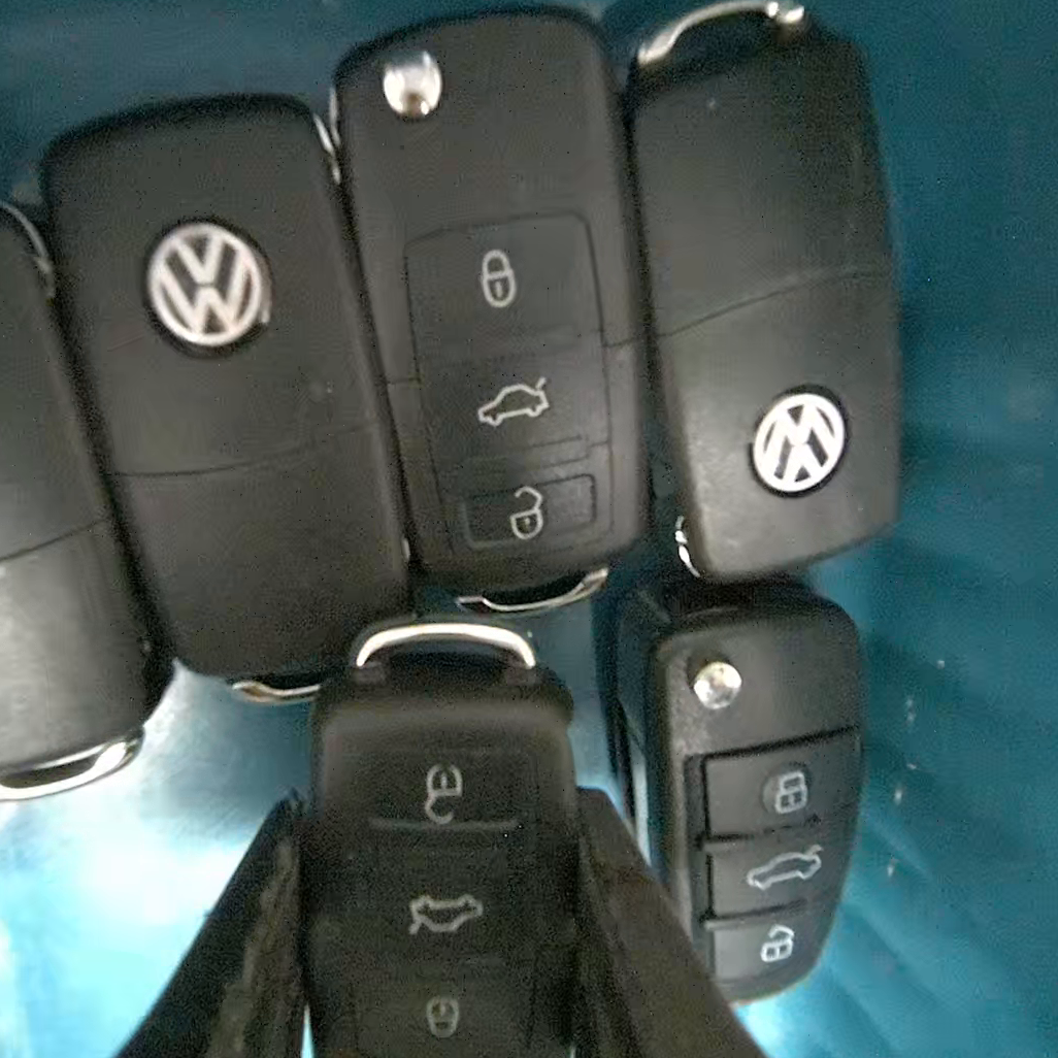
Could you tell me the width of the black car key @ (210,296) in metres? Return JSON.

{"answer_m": 0.031}

